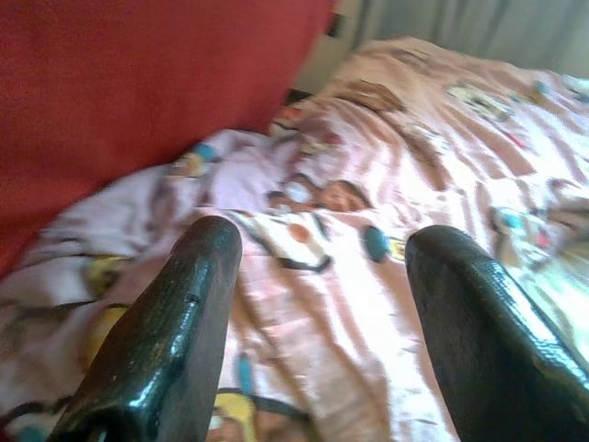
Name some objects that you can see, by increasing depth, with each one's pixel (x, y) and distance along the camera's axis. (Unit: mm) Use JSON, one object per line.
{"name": "red fabric cushion", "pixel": [93, 93], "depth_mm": 301}
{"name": "pink patterned blanket", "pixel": [325, 338], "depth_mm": 360}

